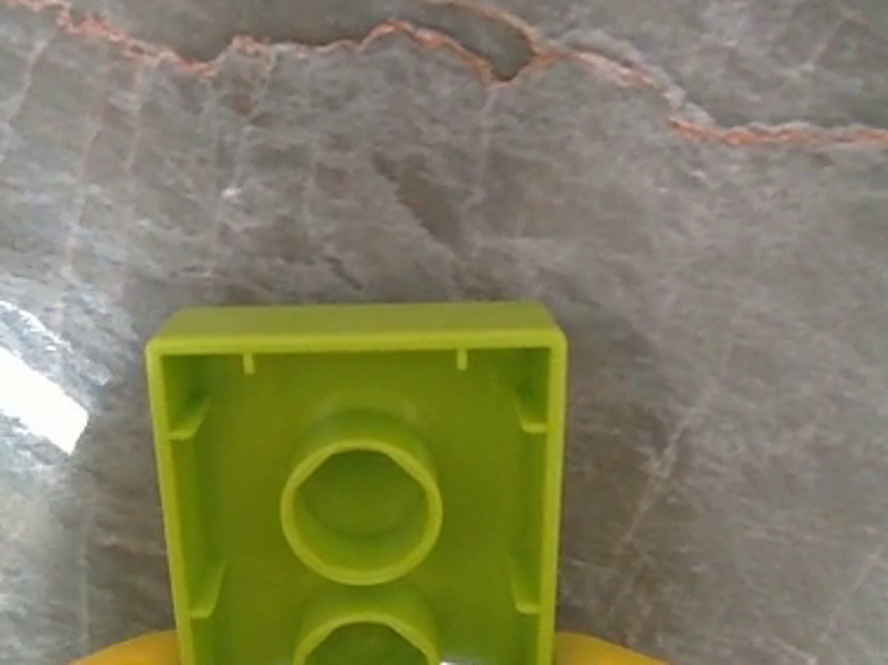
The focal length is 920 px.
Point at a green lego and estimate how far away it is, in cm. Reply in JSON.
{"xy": [360, 457], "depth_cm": 7.8}
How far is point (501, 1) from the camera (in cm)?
7.4
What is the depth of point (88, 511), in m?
0.089
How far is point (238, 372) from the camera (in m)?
0.078
